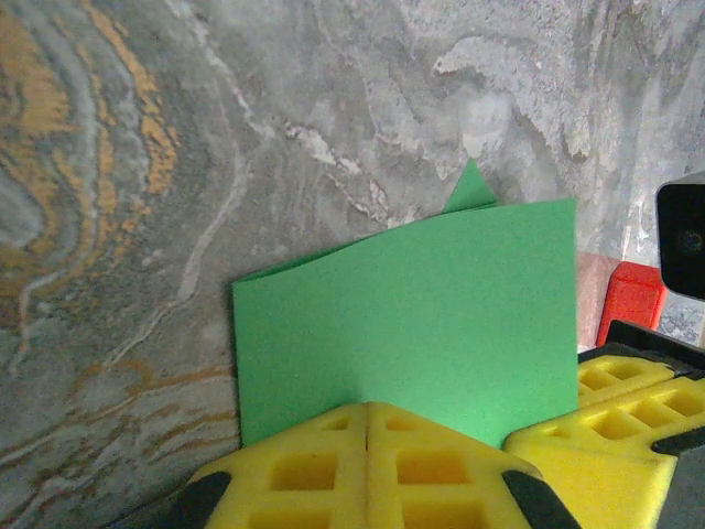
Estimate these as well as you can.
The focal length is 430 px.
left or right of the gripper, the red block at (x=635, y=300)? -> right
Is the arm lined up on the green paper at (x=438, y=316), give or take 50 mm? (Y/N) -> Y
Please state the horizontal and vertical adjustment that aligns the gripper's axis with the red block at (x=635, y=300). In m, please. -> 0.176 m right, 0.068 m down
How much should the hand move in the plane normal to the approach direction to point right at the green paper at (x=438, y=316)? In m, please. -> 0.016 m right, 0.021 m up
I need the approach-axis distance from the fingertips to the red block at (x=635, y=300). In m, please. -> 0.173 m
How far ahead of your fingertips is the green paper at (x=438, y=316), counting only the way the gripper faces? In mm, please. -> 12 mm
